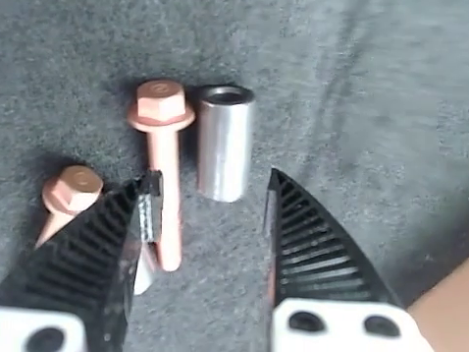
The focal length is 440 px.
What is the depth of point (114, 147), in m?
0.156
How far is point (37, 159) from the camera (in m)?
0.157
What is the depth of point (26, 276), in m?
0.089
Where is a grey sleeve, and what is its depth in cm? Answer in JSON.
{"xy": [223, 140], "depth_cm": 13.8}
